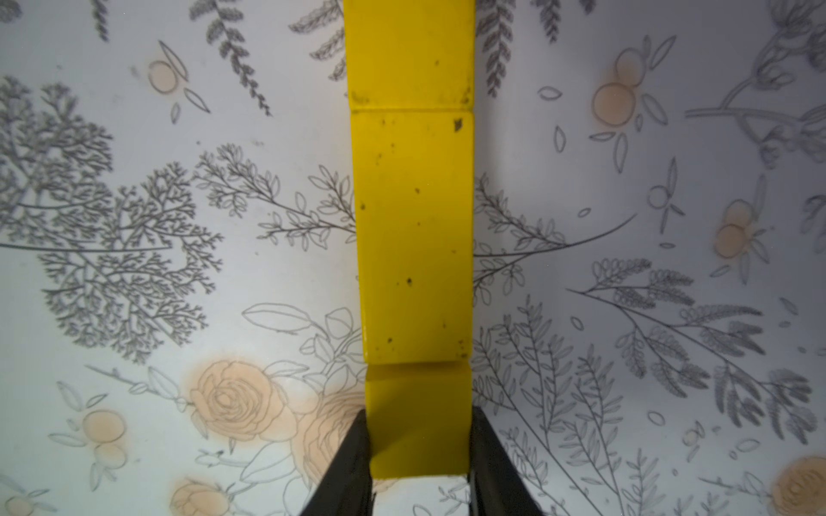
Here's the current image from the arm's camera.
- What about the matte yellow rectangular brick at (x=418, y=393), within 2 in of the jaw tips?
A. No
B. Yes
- B
